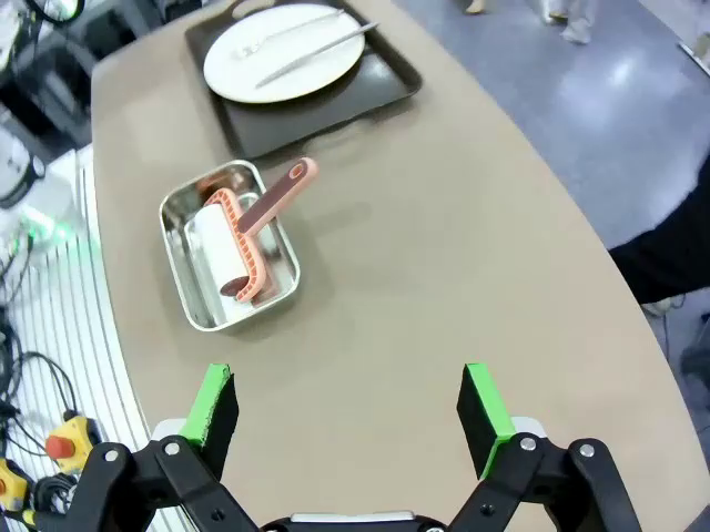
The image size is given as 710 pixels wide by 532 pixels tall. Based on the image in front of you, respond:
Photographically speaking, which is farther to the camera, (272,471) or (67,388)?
(67,388)

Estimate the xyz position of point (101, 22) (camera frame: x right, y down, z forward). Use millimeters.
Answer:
(-1089, -1073, 1225)

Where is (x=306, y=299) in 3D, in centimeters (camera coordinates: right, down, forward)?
(-5.5, 3.0, 44.5)

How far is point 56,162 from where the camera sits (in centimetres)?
72.3

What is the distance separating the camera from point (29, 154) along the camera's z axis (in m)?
0.570

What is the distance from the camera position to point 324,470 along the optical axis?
1.247 ft

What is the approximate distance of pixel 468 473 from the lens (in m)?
0.369

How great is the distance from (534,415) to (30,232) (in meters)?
0.910

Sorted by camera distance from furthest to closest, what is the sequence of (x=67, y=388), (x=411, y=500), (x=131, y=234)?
(x=67, y=388) > (x=131, y=234) > (x=411, y=500)

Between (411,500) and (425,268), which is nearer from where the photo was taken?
(411,500)

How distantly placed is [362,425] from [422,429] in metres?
0.062

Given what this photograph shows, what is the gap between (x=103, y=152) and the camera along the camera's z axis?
549mm

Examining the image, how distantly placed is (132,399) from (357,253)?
0.437 meters

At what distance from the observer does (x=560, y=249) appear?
0.447 m

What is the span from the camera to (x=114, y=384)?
1.850ft

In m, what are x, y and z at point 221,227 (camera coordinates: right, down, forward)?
(-0.150, -0.051, 0.430)

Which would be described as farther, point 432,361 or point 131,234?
point 131,234

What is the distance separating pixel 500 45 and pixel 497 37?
78 millimetres

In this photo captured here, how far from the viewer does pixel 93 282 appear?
62.6 centimetres

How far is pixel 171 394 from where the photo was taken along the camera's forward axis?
414 mm

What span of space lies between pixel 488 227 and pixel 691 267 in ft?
1.894

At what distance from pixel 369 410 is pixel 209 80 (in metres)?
0.527

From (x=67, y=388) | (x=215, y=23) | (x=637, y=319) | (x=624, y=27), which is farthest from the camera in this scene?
(x=624, y=27)
